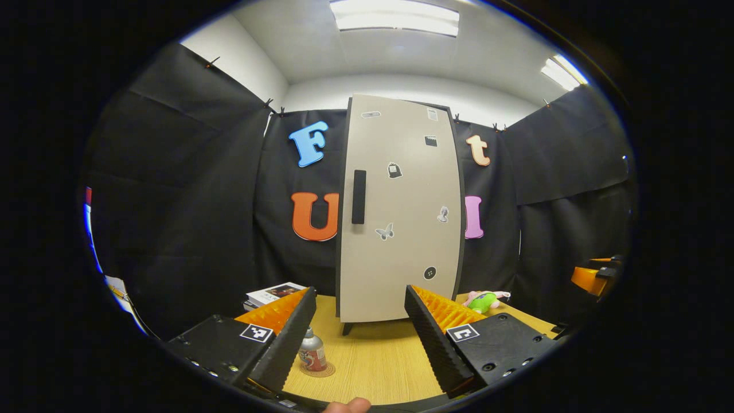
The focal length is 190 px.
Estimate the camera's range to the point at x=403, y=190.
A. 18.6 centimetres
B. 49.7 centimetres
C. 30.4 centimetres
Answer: B.
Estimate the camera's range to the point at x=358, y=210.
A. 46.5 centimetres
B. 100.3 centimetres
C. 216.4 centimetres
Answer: A.
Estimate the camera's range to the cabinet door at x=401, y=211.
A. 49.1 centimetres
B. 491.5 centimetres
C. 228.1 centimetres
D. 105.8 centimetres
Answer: A.
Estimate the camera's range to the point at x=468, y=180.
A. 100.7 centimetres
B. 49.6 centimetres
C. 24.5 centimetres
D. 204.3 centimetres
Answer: A.
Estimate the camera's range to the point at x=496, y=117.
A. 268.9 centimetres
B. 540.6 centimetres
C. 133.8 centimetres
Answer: C.
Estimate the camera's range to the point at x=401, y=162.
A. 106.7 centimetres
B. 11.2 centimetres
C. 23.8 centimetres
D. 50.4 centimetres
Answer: D.
